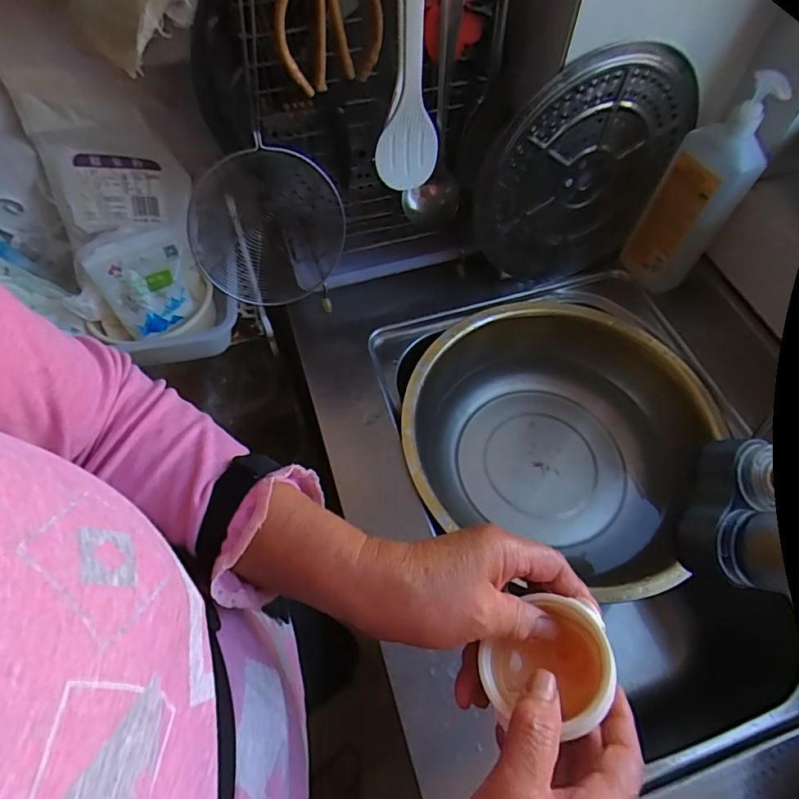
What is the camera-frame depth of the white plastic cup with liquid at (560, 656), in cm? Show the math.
Edges: (562, 596), (562, 742)
Actual size across the line of sight ≈ 8.0 cm
Apparent size = 742 − 596 = 146 px
Focal length ≈ 500 px
Distance = focal length × actual size ÷ apparent size = 500 × 8.0 ÷ 146 = 27.4 cm
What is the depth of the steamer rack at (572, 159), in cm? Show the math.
Edges: (659, 41), (517, 278)
Actual size across the line of sight ≈ 35.2 cm
Apparent size = √((659 − 517)² + (278 − 41)²) = 276 px
Distance = focal length × actual size ÷ apparent size = 500 × 35.2 ÷ 276 = 63.8 cm
